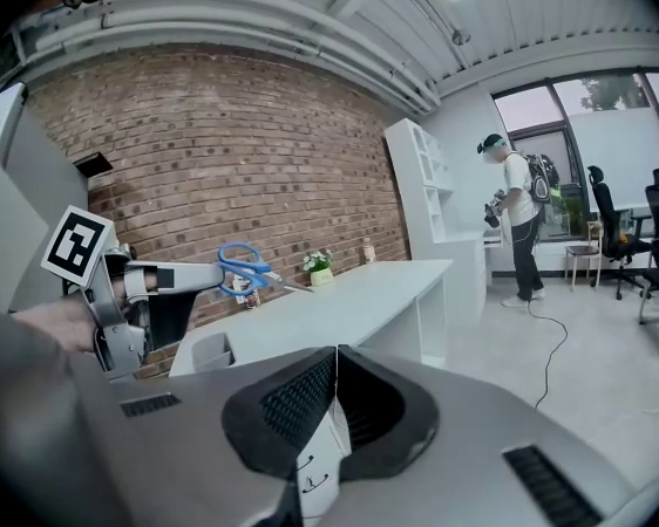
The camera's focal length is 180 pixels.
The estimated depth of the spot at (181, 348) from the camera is 48.8 centimetres.
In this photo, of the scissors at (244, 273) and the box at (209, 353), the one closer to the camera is the scissors.
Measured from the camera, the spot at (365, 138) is 132.0 centimetres away.
